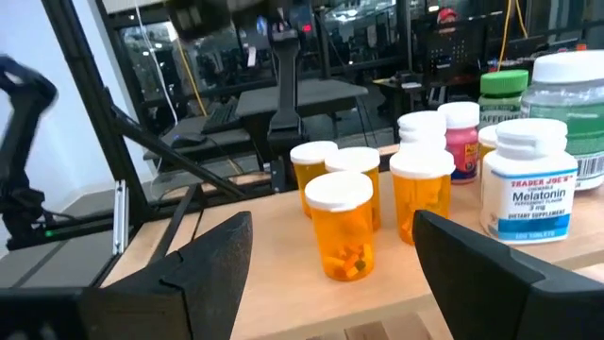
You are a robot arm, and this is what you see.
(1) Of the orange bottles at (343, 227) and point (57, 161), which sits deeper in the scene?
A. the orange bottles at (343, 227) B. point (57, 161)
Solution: B.
